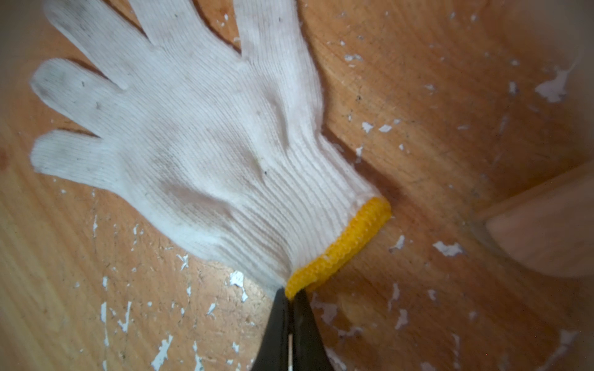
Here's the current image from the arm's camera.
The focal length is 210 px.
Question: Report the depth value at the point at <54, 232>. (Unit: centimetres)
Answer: About 13.0 cm.

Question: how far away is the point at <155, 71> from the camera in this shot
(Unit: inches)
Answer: Depth: 4.6 in.

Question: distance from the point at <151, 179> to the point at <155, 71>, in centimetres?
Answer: Looks like 5.6 cm.

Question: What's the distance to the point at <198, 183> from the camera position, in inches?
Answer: 4.2 in.

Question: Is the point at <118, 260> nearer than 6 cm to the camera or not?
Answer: Nope.

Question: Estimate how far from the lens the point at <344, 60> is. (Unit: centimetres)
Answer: That's 10.2 cm.

